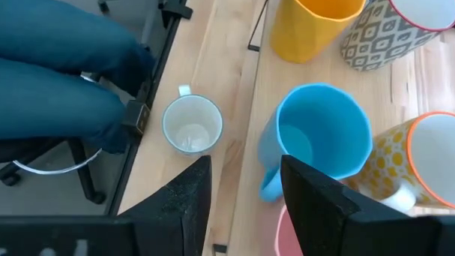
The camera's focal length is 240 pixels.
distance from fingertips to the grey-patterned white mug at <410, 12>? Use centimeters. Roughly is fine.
Approximately 27 cm.
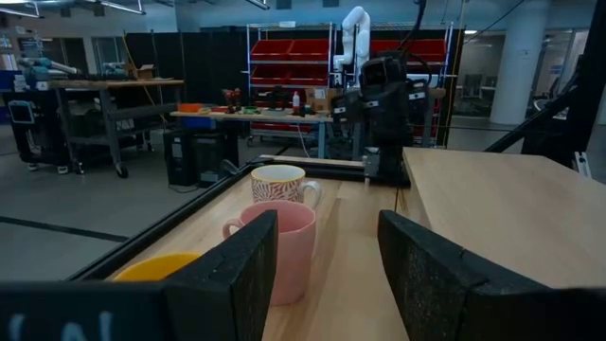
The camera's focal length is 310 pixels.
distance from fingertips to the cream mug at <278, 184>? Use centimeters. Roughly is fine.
Approximately 34 cm.
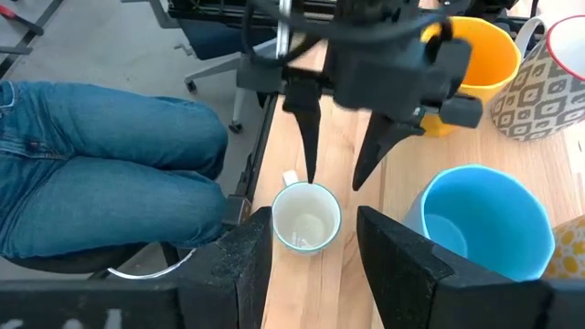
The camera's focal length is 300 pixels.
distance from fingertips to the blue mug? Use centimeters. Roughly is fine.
Approximately 21 cm.
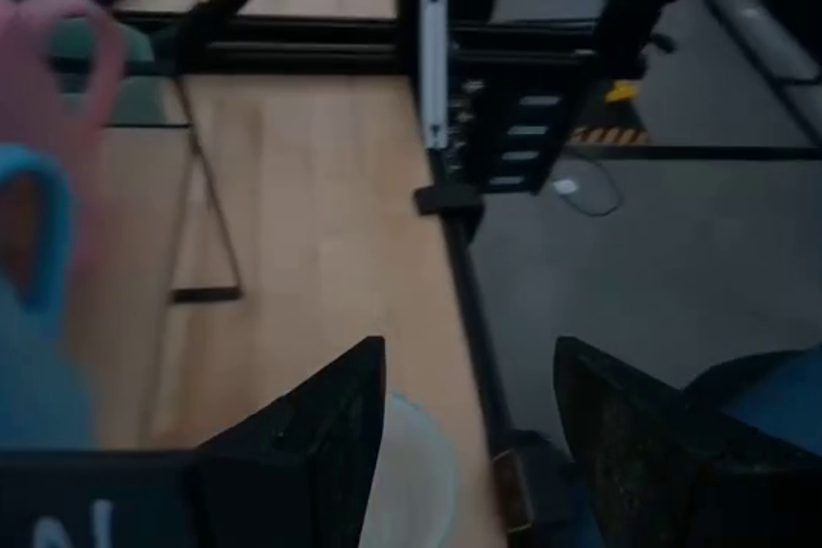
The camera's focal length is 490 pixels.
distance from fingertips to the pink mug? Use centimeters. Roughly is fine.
Approximately 15 cm.
